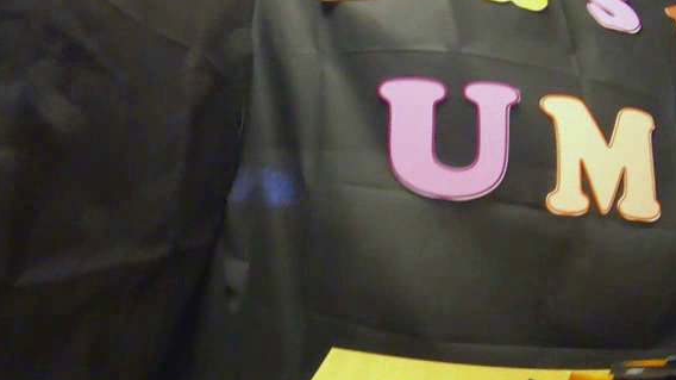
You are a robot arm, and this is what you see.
The spot at pixel <29, 250> closer than 10 cm to the lens? Return a boolean.
false
Report the depth value at the spot at pixel <445, 192>. Use cm. Leave out the unit.
82
What's the depth to the spot at pixel <480, 340>, in cm? Leave out the unit.
76
i need the depth for the spot at pixel <55, 204>
Use cm. Leave out the unit.
30
Is the spot at pixel <43, 190> more than 20 cm from where the picture was taken? Return a boolean.
true
